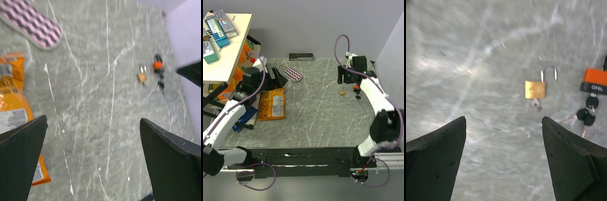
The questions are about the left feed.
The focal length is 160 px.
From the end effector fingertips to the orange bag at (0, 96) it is 9.4 in.
